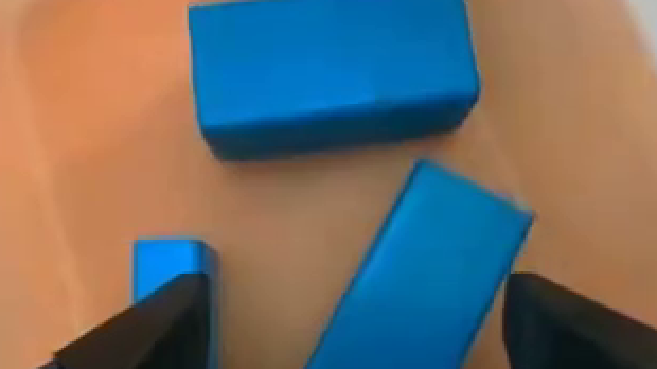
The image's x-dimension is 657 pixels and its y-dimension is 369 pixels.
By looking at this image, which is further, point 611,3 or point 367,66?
point 611,3

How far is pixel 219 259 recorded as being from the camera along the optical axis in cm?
16.9

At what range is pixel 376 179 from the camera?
0.173 metres

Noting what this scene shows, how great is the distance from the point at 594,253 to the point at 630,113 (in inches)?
1.46

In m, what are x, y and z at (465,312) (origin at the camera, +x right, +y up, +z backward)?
(0.027, -0.026, -0.138)

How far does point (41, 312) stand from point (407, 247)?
91 mm

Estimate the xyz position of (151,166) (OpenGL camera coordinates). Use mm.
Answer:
(-46, 5, -174)

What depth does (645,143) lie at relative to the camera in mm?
175

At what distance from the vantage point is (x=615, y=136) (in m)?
0.175

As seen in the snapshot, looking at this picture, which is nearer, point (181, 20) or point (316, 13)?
point (316, 13)

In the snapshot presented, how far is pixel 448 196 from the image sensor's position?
0.472 ft

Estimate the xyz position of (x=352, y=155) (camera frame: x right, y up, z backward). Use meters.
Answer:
(0.006, 0.007, -0.174)

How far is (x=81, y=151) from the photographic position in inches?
6.87

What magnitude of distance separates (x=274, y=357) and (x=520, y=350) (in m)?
0.078

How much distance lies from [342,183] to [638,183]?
7.3 centimetres

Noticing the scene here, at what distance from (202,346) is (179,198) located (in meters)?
0.081

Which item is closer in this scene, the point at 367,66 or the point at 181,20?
the point at 367,66

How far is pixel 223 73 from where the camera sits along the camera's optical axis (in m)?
0.148

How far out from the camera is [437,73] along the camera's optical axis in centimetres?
14.7

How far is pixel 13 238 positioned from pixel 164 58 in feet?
0.195

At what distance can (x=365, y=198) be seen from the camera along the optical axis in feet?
0.564
